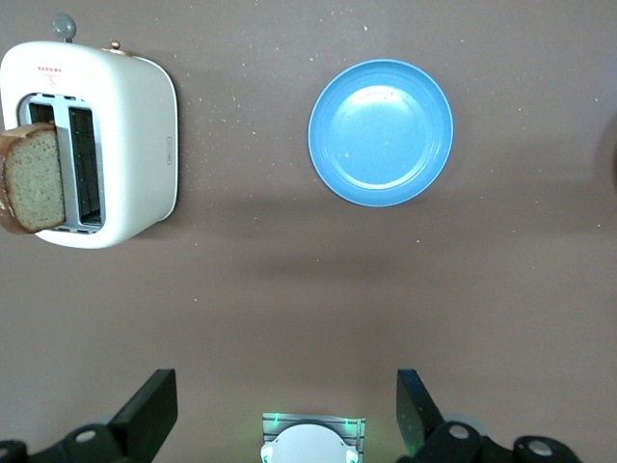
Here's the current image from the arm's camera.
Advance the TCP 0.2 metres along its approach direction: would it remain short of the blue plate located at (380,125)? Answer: yes
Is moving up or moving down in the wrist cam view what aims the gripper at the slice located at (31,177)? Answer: up
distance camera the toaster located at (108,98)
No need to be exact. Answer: 0.38 metres
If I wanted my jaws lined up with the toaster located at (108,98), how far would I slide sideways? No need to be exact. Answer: 0.20 metres left
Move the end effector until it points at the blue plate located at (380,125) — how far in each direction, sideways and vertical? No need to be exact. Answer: 0.11 metres right, 0.18 metres up
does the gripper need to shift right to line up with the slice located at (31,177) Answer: no
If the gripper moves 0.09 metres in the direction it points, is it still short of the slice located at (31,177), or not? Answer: yes
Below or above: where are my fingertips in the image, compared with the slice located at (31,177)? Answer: below
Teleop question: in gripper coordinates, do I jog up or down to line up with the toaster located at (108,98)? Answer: up
